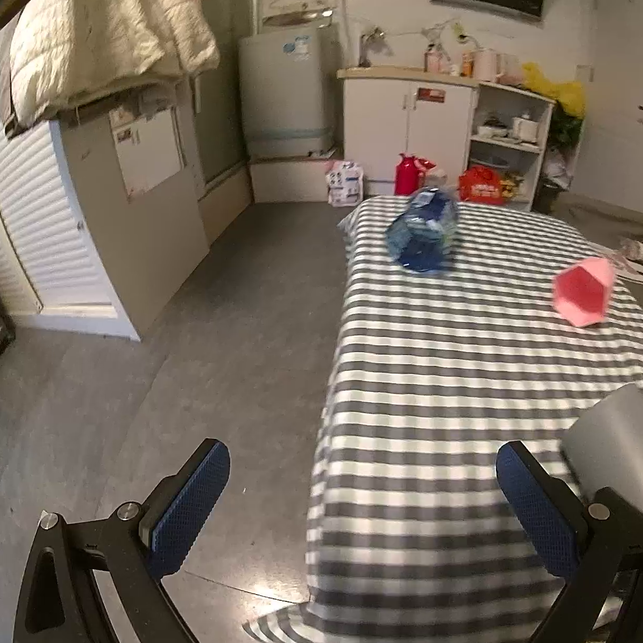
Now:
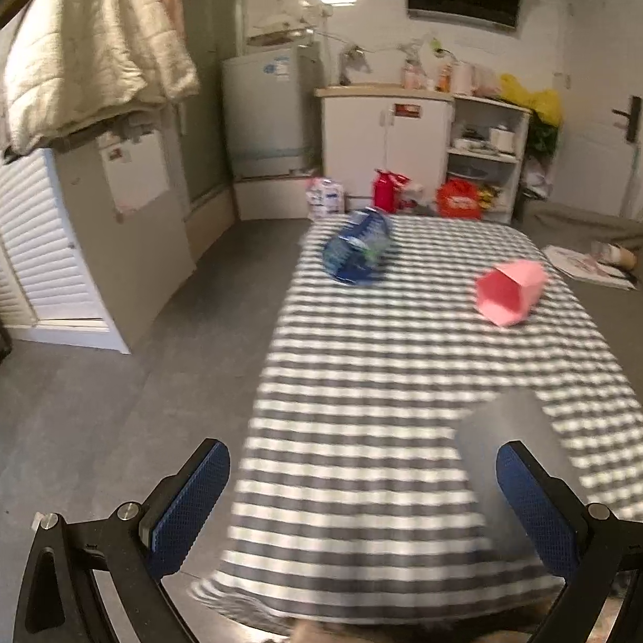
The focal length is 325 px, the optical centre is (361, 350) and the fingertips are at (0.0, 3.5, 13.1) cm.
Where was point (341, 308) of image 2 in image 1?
[415, 298]
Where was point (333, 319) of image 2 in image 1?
[409, 311]
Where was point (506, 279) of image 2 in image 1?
[587, 277]
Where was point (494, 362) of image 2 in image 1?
[579, 366]
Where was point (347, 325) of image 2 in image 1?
[426, 319]
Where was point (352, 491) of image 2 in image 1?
[464, 492]
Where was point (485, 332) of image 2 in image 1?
[565, 332]
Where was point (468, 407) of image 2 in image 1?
[565, 416]
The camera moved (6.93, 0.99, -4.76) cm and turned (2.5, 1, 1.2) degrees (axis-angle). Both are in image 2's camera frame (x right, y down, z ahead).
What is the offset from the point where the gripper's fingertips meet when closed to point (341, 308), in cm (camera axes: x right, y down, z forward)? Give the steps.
Same point in image 1: (415, 298)
Lens distortion: small
With the camera's turn undone = (415, 298) rotated by (-2.5, -1, -1.2) degrees = (408, 312)
Parallax in x = 408 - 341 = 67 px
Pixels from centre = 408 - 361 = 47 px
Depth = (focal length * move right - pixels from centre * move ahead) / parallax = (325 * 6.93 - 47 * (-4.76)) / 67 = (2252.25 - (-223.72)) / 67 = 2475.97 / 67 = 37.0 cm
Right of the camera = (x - centre x) * depth / focal length = (341 - 361) * 37.0 / 325 = -2.3 cm
Down from the camera = (y - centre y) * depth / focal length = (308 - 350) * 37.0 / 325 = -4.8 cm
From the fingertips = (right, down, depth) - fingertips = (-2.3, -4.8, 37.0) - (0.0, 3.5, 13.1) = (-2.3, -8.3, 23.9) cm
Would closing now pinch that exact spot? no
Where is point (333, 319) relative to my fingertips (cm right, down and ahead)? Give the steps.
Same point in image 1: (409, 311)
Lens distortion: small
With the camera's turn undone = (409, 311) rotated by (-2.5, -1, -1.2) degrees = (402, 324)
Parallax in x = 402 - 333 = 69 px
Pixels from centre = 402 - 361 = 41 px
Depth = (focal length * move right - pixels from centre * move ahead) / parallax = (325 * 6.93 - 41 * (-4.76)) / 69 = (2252.25 - (-195.16)) / 69 = 2447.41 / 69 = 35.5 cm
Right of the camera = (x - centre x) * depth / focal length = (333 - 361) * 35.5 / 325 = -3.1 cm
Down from the camera = (y - centre y) * depth / focal length = (319 - 350) * 35.5 / 325 = -3.4 cm
From the fingertips = (right, down, depth) - fingertips = (-3.1, -3.4, 35.5) - (0.0, 3.5, 13.1) = (-3.1, -6.9, 22.4) cm
Would closing now pinch that exact spot? no
